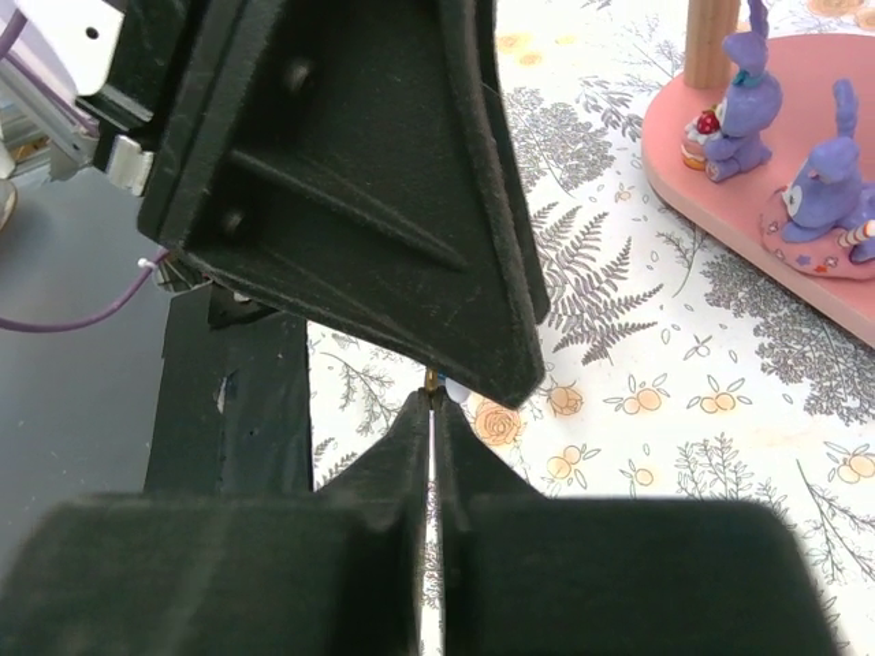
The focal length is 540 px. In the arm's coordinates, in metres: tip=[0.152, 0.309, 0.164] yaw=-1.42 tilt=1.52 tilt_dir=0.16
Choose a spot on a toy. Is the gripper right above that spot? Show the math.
Toy: pixel (736, 211)
Where the gripper would land: (433, 403)
Offset right in the picture ≈ 0.143 m
Offset up in the picture ≈ 0.163 m
Picture right, in the arm's axes = (cos(yaw), sin(yaw)) = (cos(-1.42), sin(-1.42)) = (0.150, -0.989)
Picture up, in the arm's axes = (-sin(yaw), cos(yaw)) = (0.989, 0.150)
Move = offset right × picture right + offset up × picture up = 0.143 × (0.150, -0.989) + 0.163 × (0.989, 0.150) = (0.183, -0.117) m
Target = tip + move = (0.152, 0.309) + (0.183, -0.117) = (0.335, 0.192) m
Distance to move = √(0.183² + (-0.117)²) = 0.217 m
Lined up (within 0.02 m)? 0.217 ≥ 0.02, so no
